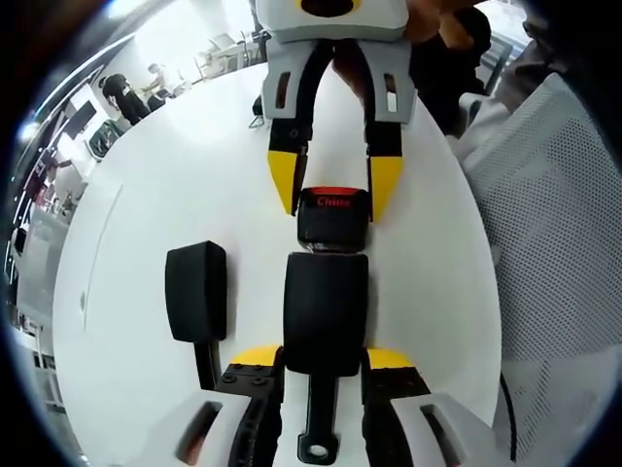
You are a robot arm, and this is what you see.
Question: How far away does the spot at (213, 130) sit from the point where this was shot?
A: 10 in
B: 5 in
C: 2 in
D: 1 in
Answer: A

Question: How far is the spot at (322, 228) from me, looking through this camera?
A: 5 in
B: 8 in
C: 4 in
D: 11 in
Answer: A

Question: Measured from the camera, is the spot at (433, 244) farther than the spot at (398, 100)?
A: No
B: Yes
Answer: B

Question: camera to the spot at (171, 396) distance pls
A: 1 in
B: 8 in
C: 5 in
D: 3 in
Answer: C

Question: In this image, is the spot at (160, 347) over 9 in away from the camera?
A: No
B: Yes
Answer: A

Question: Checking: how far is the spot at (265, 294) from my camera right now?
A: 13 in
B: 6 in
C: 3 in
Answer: B

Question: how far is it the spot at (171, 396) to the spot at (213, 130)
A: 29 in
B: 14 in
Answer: B

